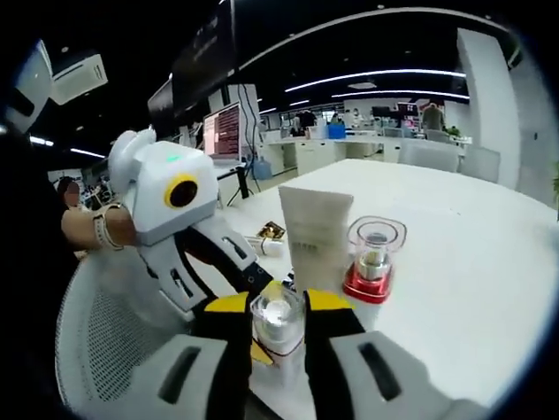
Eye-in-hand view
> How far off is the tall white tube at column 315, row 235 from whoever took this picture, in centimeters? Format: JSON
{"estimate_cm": 13.3}
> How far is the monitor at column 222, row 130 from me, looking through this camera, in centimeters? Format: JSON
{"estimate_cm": 68.6}
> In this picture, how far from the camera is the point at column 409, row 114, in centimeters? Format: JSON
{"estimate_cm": 312.9}
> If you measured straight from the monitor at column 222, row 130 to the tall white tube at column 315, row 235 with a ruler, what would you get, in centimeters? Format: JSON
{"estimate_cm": 69.9}
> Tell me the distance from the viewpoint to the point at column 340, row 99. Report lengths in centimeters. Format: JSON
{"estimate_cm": 443.4}
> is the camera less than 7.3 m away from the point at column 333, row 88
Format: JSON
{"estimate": true}
